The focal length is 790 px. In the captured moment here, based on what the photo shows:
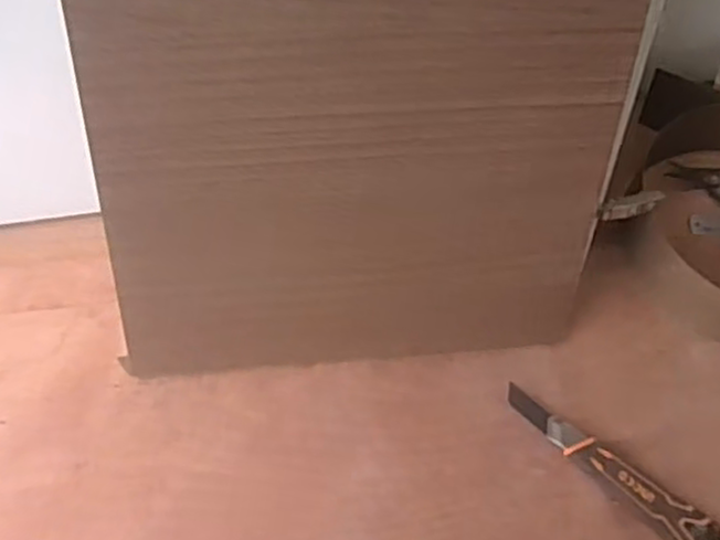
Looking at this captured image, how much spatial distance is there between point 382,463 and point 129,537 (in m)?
0.248

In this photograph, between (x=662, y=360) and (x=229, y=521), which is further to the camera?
(x=662, y=360)

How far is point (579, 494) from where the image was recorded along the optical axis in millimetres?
781

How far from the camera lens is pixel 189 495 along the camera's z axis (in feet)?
2.495

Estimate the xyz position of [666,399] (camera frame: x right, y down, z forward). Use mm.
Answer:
(324, 135, 852)

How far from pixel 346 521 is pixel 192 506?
147 millimetres

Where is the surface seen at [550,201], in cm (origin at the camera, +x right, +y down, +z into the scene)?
(18.0, -6.6, 74.7)

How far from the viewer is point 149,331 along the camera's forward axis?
0.789 m

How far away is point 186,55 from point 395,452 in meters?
0.436

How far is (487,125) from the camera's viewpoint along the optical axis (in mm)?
695

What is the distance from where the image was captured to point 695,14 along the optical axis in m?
0.999

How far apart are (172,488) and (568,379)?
0.421 m

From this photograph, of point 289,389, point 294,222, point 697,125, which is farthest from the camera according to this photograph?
point 697,125

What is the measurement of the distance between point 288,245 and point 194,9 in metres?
0.257

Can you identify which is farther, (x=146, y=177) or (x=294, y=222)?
(x=294, y=222)

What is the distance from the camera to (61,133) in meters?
0.821

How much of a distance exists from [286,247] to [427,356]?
203 millimetres

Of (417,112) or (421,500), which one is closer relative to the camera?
(417,112)

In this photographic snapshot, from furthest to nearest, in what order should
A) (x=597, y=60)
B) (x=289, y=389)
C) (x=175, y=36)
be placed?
(x=289, y=389) → (x=597, y=60) → (x=175, y=36)

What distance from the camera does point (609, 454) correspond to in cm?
79.8

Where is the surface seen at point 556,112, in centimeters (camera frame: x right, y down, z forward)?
(17.4, -14.1, 69.6)

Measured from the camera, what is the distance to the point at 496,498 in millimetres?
776

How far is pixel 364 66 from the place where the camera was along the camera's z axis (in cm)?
64.4
